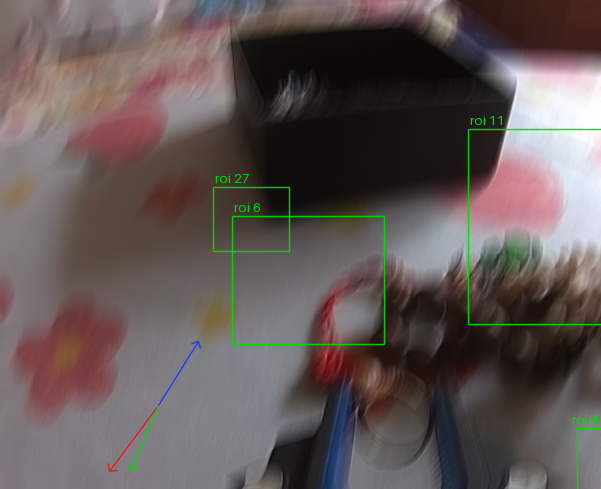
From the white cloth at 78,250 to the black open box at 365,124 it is 15.3 cm.
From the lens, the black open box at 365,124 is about 20.9 cm away.
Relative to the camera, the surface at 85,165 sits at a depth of 28.8 cm.
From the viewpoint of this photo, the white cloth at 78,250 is 22.9 cm away.
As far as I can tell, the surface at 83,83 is 111.5 cm from the camera.
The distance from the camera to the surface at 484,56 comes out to 112.8 cm.
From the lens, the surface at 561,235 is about 21.8 cm away.
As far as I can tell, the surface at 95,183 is 27.2 cm from the camera.
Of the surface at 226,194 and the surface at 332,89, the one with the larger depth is the surface at 332,89.
